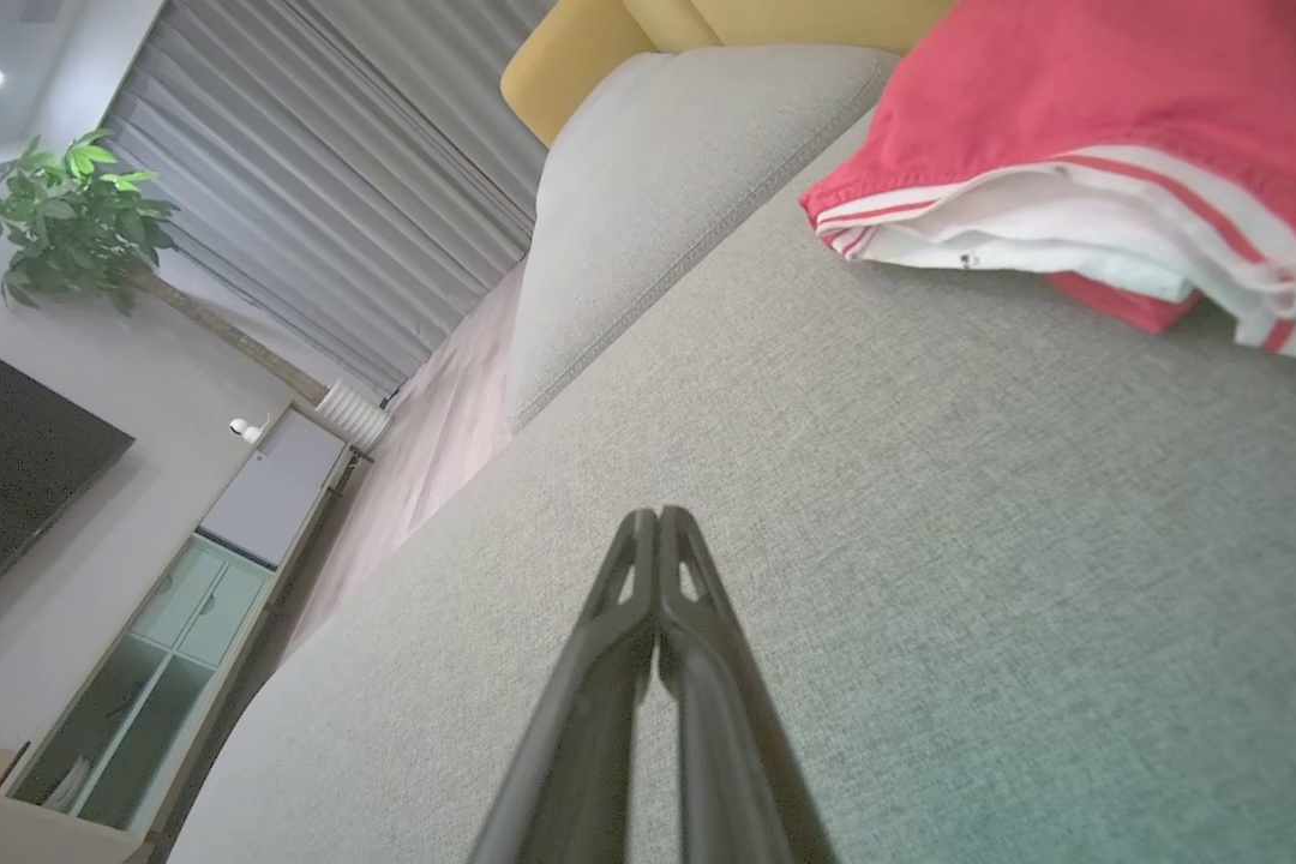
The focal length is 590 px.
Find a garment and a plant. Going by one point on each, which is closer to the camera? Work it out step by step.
Garment: at (1141, 133), depth ≈ 14.0 cm
Plant: at (73, 216), depth ≈ 247.4 cm
Compare the depths: 14.0 < 247.4
Answer: garment
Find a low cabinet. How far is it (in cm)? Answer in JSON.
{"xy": [159, 637], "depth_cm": 184.8}
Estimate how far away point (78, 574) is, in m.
2.071
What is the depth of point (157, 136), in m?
3.027
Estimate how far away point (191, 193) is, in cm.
320.6
